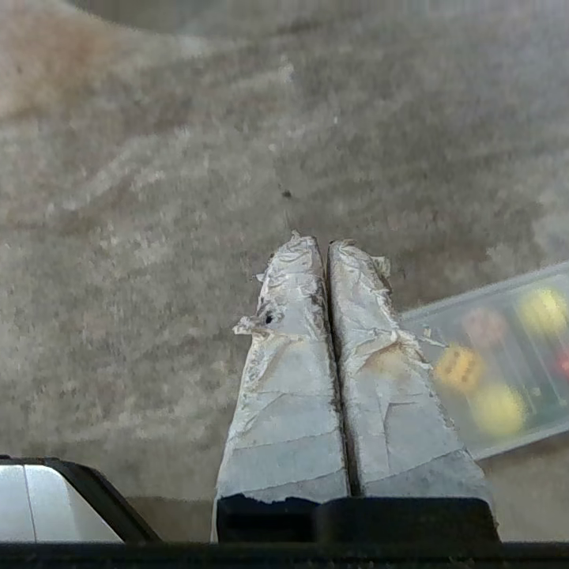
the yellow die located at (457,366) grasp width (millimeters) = 53
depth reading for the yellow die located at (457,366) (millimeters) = 629
